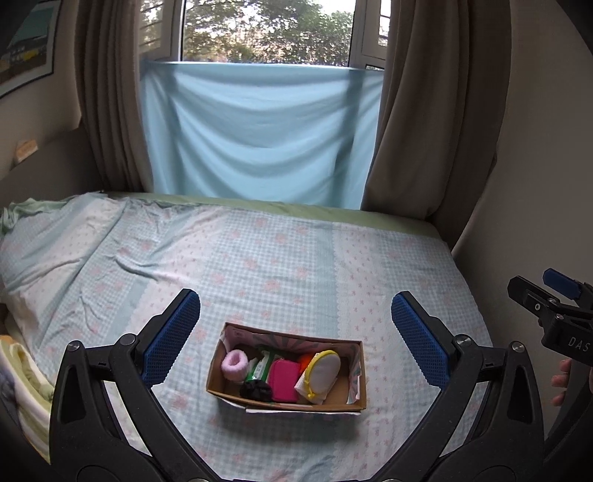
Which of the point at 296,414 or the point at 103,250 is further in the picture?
the point at 103,250

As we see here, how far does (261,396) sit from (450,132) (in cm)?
106.8

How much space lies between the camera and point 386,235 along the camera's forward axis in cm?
88.7

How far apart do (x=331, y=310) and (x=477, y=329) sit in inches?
20.98

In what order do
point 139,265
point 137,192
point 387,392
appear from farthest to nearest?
point 137,192 > point 139,265 > point 387,392

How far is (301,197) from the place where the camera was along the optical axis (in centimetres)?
126.3

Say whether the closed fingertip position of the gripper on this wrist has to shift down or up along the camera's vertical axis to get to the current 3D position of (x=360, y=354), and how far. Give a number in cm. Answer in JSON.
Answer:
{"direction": "down", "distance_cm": 24.6}

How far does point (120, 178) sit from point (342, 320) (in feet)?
4.376

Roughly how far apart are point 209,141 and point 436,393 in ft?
4.574

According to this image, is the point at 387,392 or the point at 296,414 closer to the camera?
the point at 296,414

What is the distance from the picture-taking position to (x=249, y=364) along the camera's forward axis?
0.456 m

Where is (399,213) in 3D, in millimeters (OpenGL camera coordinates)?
(490, 67, -1021)

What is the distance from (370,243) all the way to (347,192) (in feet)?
1.482

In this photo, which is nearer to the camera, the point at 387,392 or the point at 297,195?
the point at 387,392

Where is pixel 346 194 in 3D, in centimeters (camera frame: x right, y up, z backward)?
(27.1, 18.1, -123.3)

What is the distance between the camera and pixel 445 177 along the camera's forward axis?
2.793 ft

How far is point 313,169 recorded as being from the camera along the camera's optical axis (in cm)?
115.4

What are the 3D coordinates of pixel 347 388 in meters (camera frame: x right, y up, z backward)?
(0.122, -0.391, -0.442)

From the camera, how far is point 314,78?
0.870 metres

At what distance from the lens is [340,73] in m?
0.846

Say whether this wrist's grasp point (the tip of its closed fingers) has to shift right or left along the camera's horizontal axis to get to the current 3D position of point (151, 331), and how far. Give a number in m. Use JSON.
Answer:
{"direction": "left", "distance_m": 0.063}

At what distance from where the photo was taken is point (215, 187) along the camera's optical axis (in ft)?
4.107

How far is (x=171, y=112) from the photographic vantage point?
0.974 m

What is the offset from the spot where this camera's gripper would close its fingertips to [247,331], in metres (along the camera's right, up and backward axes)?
(-0.113, -0.201, -0.338)

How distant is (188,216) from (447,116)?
1.133 meters

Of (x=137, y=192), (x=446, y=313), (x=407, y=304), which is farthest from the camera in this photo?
(x=137, y=192)

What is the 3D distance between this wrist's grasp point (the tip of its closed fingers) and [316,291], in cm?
57.4
